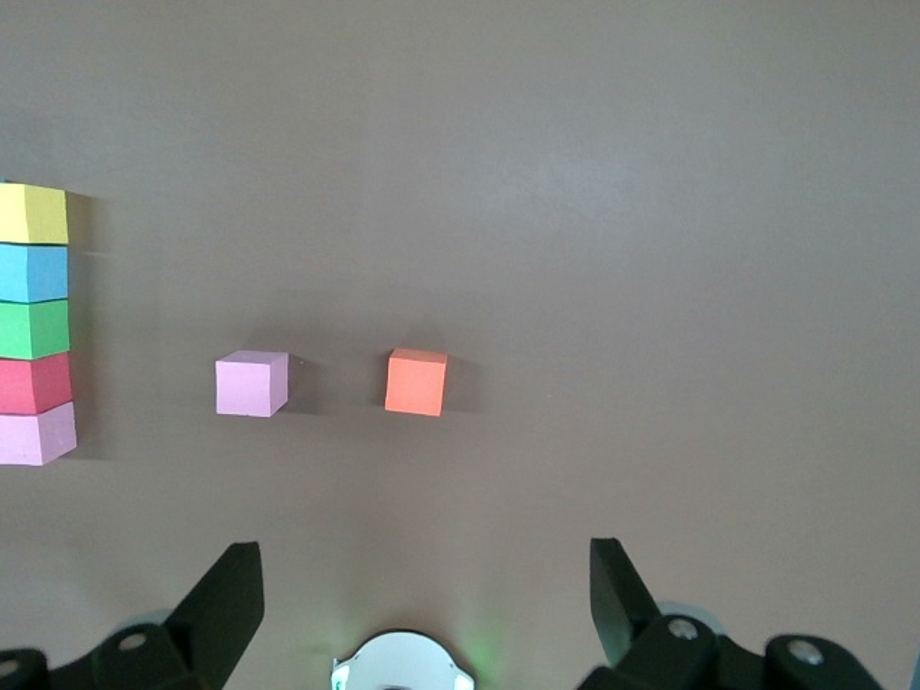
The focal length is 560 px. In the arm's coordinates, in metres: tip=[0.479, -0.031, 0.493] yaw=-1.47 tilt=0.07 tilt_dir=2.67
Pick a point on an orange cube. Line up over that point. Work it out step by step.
Orange cube: pixel (417, 370)
Going straight down, the gripper lands at: (464, 325)
Error right in the picture ≈ -0.050 m
Error up in the picture ≈ -0.039 m
Picture right, in the arm's axes = (cos(yaw), sin(yaw)) = (cos(-1.47), sin(-1.47)) = (0.101, -0.995)
Picture up, in the arm's axes = (-sin(yaw), cos(yaw)) = (0.995, 0.101)
Move = error right · picture right + error up · picture up = -0.050 · (0.101, -0.995) + (-0.039) · (0.995, 0.101) = (-0.044, 0.046) m
Goal = tip + move = (0.479, -0.031) + (-0.044, 0.046) = (0.435, 0.015) m
Distance to move = √((-0.044)² + 0.046²) = 0.064 m
Lined up to begin with (within 0.02 m)? 0.064 ≥ 0.02, so no
